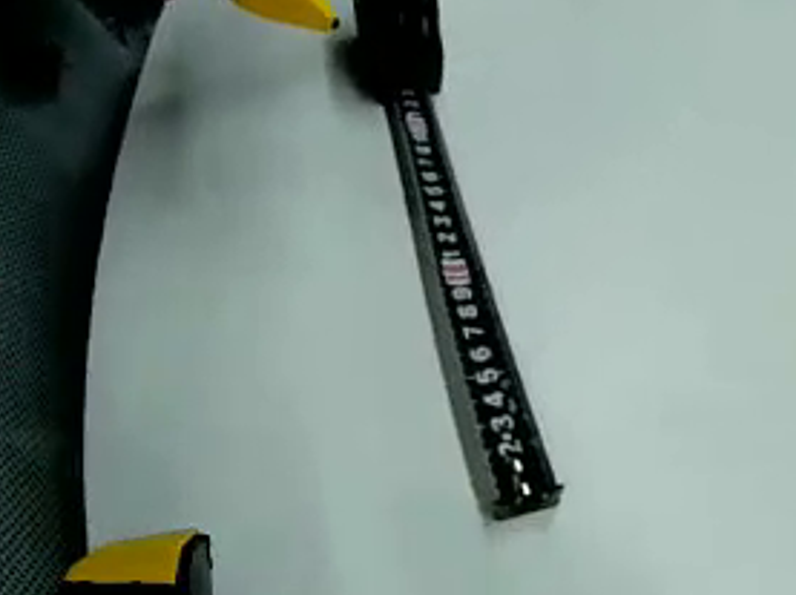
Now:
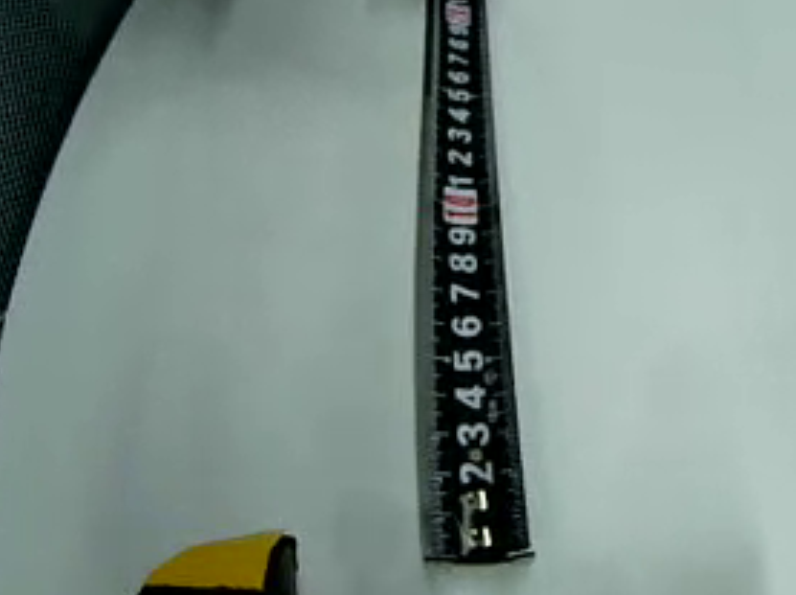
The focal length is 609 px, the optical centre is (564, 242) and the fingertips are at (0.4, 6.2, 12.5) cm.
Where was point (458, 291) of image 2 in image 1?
[469, 331]
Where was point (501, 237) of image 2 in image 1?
[491, 291]
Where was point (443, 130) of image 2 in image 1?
[430, 219]
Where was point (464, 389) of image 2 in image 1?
[488, 395]
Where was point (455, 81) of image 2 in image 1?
[428, 180]
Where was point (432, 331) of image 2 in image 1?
[458, 361]
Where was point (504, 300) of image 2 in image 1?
[503, 333]
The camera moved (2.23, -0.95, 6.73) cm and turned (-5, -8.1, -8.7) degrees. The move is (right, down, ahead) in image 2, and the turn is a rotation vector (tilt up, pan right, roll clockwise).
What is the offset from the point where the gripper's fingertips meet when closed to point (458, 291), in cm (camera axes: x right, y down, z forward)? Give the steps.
Same point in image 1: (469, 331)
Lens distortion: small
Without the rotation = (469, 331) rotated by (5, 8.1, 8.7) degrees = (548, 268)
Shift in x = 548 - 458 = 90 px
Pixels from centre = 548 - 564 = -16 px
Depth = (focal length · move right - pixels from centre · move ahead) / shift = (609 · 2.23 - (-16) · 6.73) / 90 = (1358.07 - (-107.68)) / 90 = 1465.75 / 90 = 16.3 cm
Right of the camera = (x - centre x) · depth / focal length = (458 - 564) · 16.3 / 609 = -2.8 cm
Down from the camera = (y - centre y) · depth / focal length = (291 - 242) · 16.3 / 609 = 1.3 cm
Offset = (right, down, depth) - fingertips = (-2.8, 1.3, 16.3) - (0.4, 6.2, 12.5) = (-3.2, -4.9, 3.8) cm
Is that point where the fingertips would close? no
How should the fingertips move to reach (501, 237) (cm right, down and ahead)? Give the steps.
Same point in image 1: (491, 291)
Lens distortion: small
Without the rotation = (491, 291) rotated by (5, 8.1, 8.7) degrees = (575, 233)
Shift in x = 575 - 501 = 74 px
Pixels from centre = 575 - 564 = 11 px
Depth = (focal length · move right - pixels from centre · move ahead) / shift = (609 · 2.23 - 11 · 6.73) / 74 = (1358.07 - 74.03) / 74 = 1284.04 / 74 = 17.4 cm
Right of the camera = (x - centre x) · depth / focal length = (501 - 564) · 17.4 / 609 = -1.8 cm
Down from the camera = (y - centre y) · depth / focal length = (237 - 242) · 17.4 / 609 = -0.1 cm
Offset = (right, down, depth) - fingertips = (-1.8, -0.1, 17.4) - (0.4, 6.2, 12.5) = (-2.2, -6.3, 4.9) cm
Is that point where the fingertips would close? no
